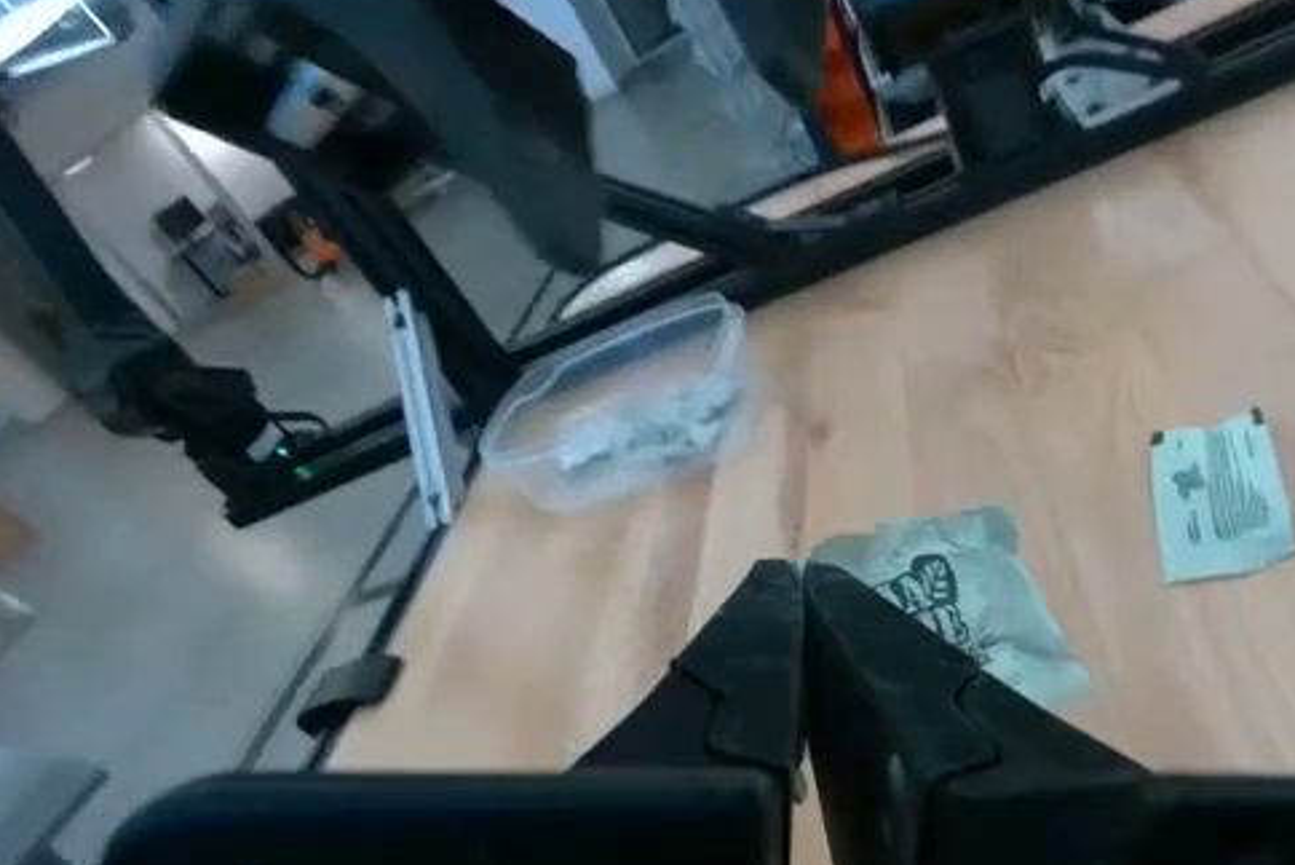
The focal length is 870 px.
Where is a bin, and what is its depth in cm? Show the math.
Location: (627, 416)
Opposite edges: (489, 463), (744, 360)
Size in pixels = √((744 − 489)² + (463 − 360)²) = 275 px
Real size ≈ 13.7 cm
Depth = focal length × real size ÷ size in pixels = 870 × 13.7 ÷ 275 = 43.3 cm
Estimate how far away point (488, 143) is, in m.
0.15
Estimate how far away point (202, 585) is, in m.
2.92
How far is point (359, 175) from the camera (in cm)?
20.3
